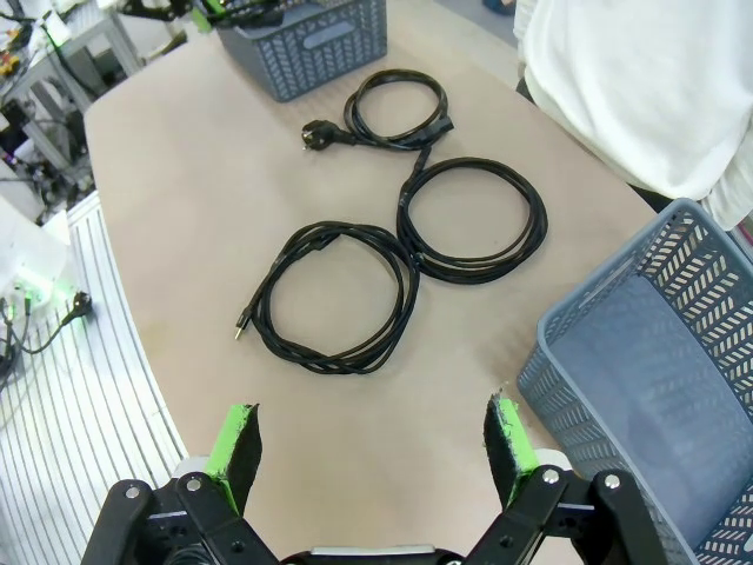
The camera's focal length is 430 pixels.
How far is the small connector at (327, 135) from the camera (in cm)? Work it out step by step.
True span ≈ 6.4 cm
Edges: (301, 135), (352, 135)
Span in the image = 352 - 301 = 51 px
Depth = focal length · true span / span in the image = 430 · 6.4 / 51 = 54.0 cm
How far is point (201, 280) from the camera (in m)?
0.466
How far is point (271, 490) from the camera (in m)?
0.363
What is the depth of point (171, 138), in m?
0.580
